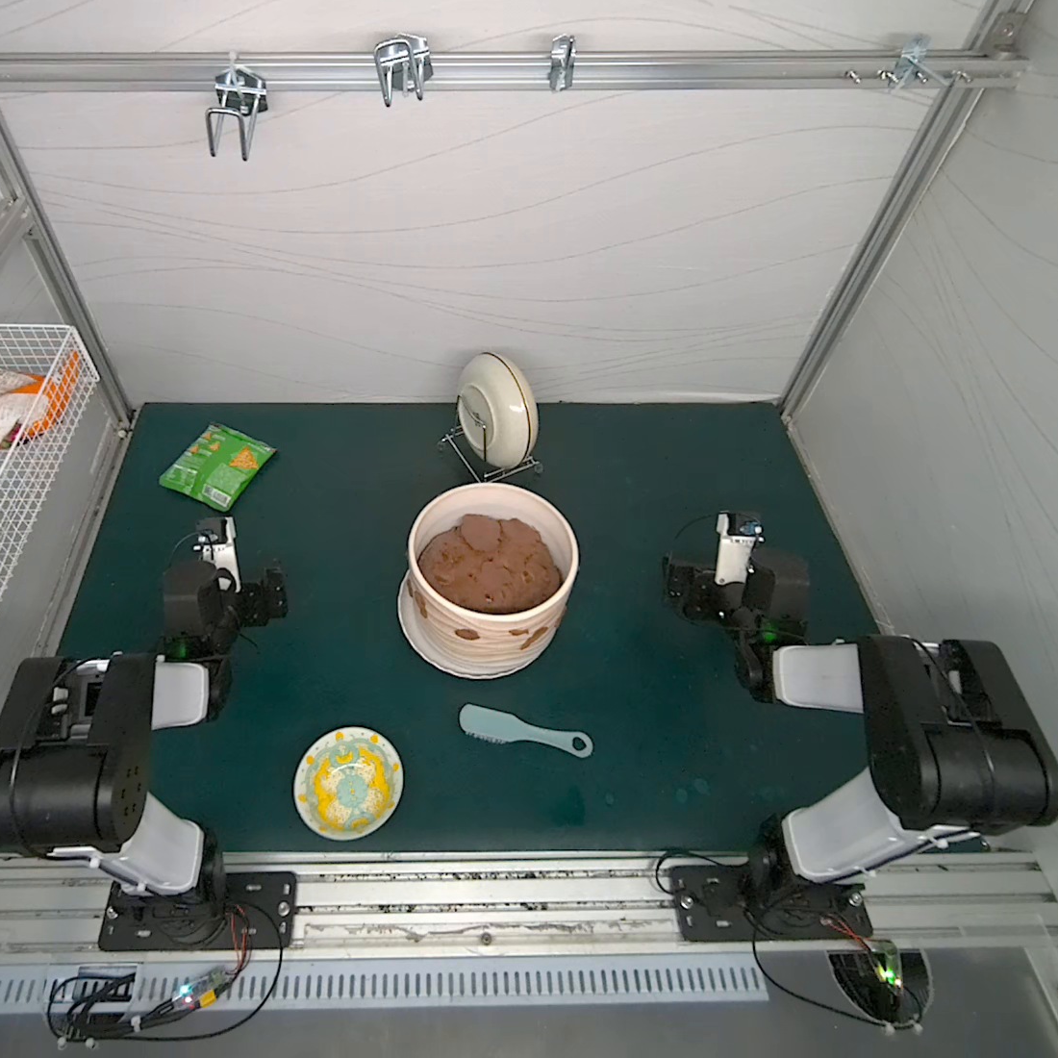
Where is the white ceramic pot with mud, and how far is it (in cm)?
(490, 580), 89.0 cm
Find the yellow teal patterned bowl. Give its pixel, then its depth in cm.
(347, 778), 83.1 cm
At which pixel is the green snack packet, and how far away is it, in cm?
(218, 466), 111.5 cm
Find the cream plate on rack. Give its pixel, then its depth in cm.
(497, 415), 101.2 cm
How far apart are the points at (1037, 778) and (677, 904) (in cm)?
42.1
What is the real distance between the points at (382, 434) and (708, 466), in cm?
54.5
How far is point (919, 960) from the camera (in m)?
0.729
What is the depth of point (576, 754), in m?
0.860
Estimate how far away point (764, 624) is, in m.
0.756
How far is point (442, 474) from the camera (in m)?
1.167
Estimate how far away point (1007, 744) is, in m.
0.472
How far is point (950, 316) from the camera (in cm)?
90.3
